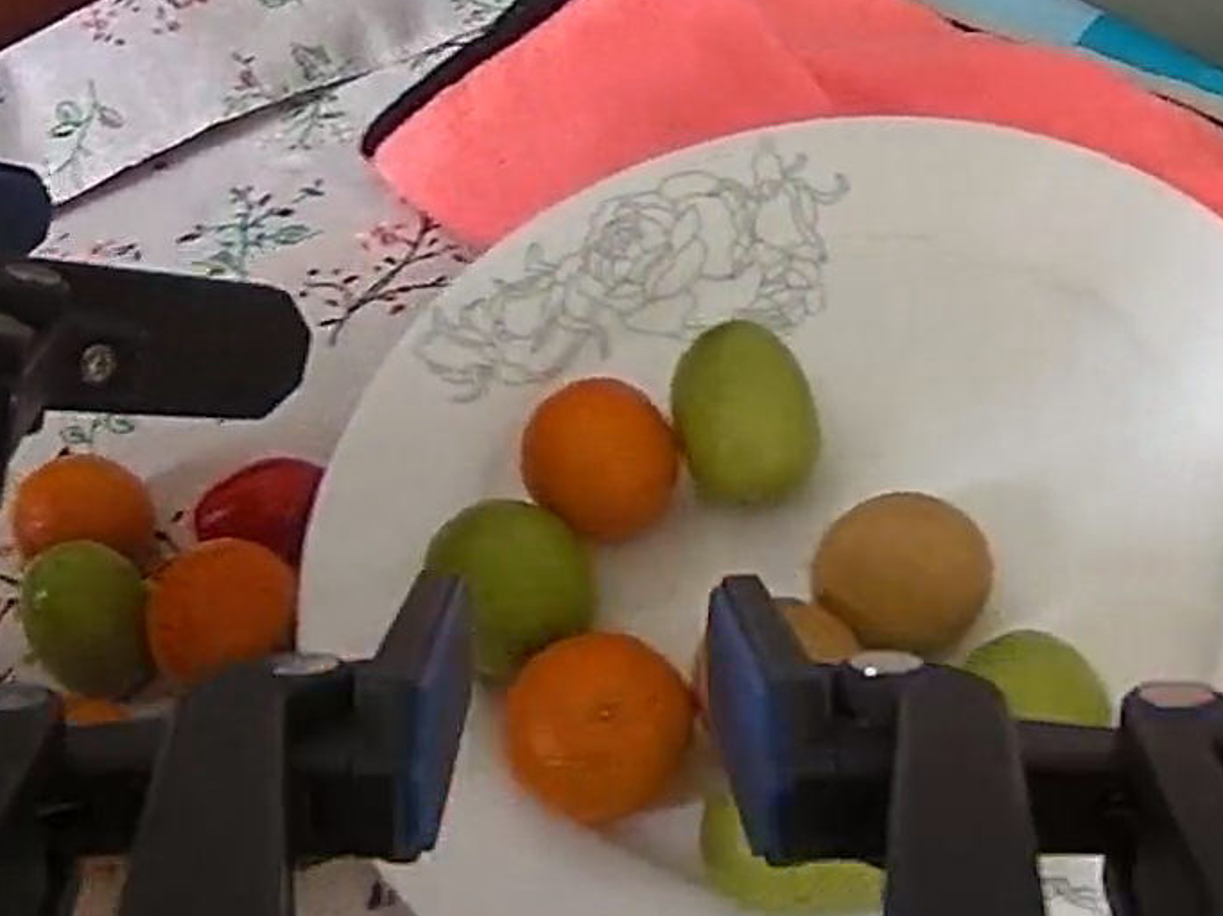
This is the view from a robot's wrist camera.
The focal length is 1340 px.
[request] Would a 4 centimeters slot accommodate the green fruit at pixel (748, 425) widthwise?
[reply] yes
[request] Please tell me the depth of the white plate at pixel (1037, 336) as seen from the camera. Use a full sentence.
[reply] The range from the camera to the white plate at pixel (1037, 336) is 260 millimeters.
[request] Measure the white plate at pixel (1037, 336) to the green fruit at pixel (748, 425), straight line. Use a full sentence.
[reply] The distance separating the white plate at pixel (1037, 336) and the green fruit at pixel (748, 425) is roughly 69 millimeters.
